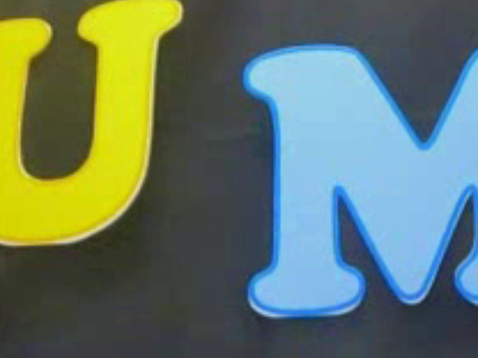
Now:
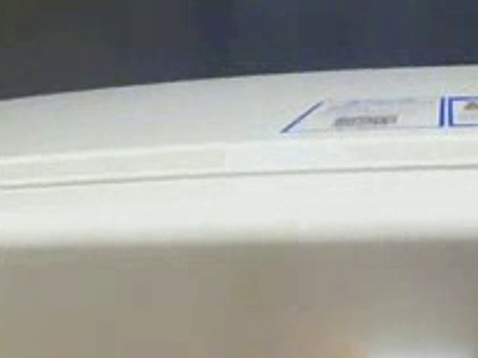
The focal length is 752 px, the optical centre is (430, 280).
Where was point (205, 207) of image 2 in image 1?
out of view
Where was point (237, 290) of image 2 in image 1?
out of view
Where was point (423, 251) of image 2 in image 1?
out of view
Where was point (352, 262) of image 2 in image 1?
out of view
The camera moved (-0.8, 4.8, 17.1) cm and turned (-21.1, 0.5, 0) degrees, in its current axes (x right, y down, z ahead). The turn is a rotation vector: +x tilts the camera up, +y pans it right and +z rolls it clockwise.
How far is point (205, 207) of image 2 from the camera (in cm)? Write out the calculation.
Same point in image 1: out of view, so can't triangulate
Depth by eye: about 12.0 cm
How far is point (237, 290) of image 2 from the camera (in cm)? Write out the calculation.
Same point in image 1: out of view, so can't triangulate
Depth by eye: about 12.1 cm
